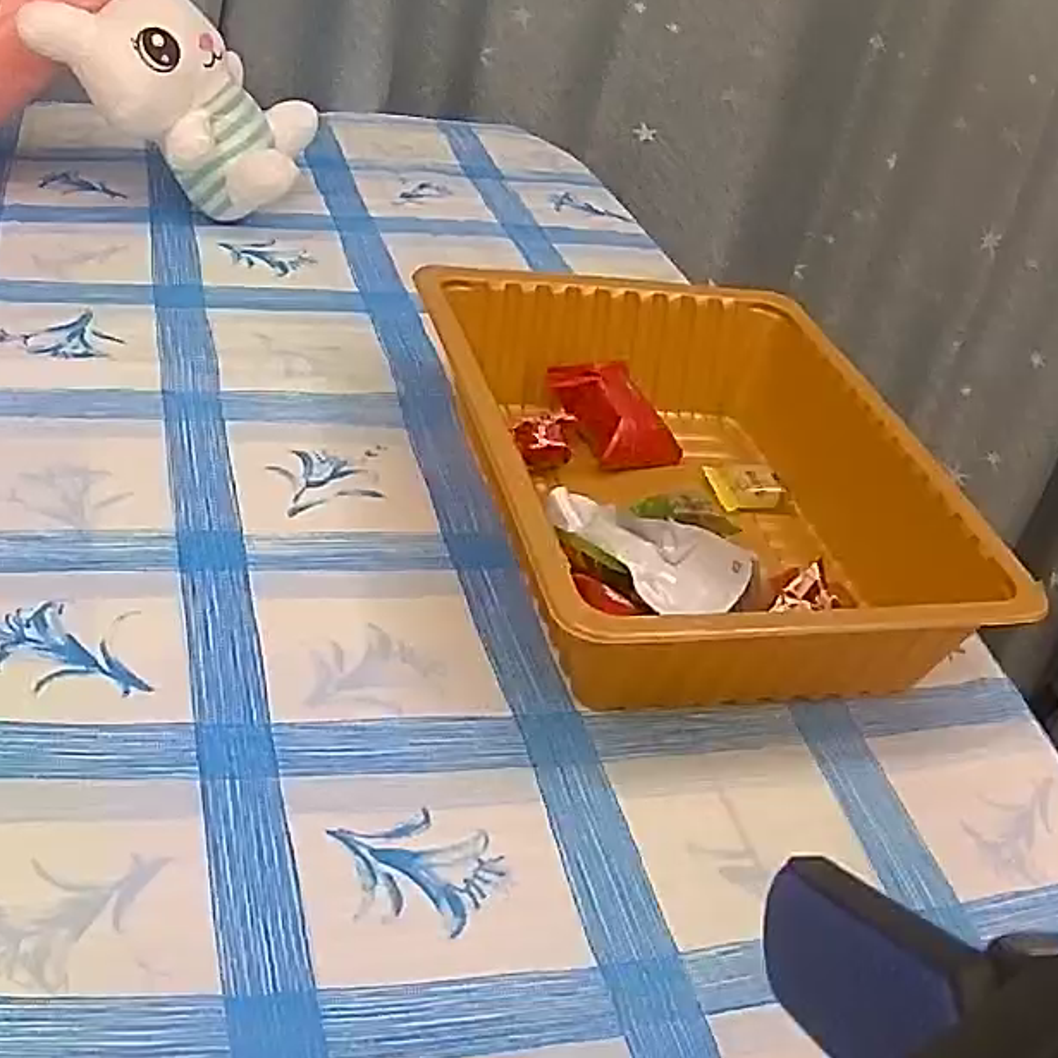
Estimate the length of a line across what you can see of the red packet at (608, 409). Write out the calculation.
Actual size ~ 6.1 cm
Edge pixels: (578, 364), (645, 466)
Apparent size = sqrt((645 - 578)**2 + (466 - 364)**2) = 122 px
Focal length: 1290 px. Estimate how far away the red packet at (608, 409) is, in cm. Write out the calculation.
Distance from the camera = focal length * actual size / apparent size = 1290 * 6.1 / 122 = 64.5 cm
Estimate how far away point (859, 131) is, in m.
1.172
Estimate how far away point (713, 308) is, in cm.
64.5
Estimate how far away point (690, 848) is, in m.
0.429
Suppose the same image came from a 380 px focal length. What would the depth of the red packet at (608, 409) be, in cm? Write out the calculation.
Distance from the camera = focal length * actual size / apparent size = 380 * 6.1 / 122 = 19.0 cm
